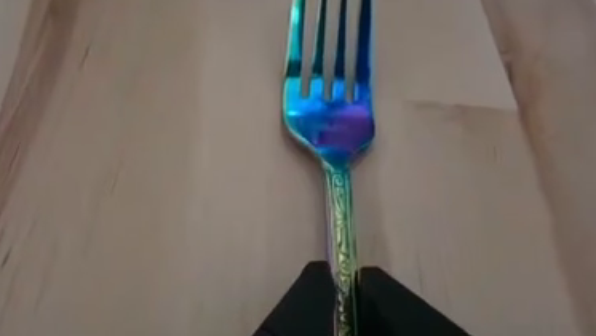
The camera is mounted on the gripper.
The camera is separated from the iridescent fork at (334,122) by twelve centimetres.
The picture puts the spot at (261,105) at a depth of thirteen centimetres.
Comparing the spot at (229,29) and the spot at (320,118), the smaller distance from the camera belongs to the spot at (320,118).
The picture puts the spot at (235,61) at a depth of fourteen centimetres.
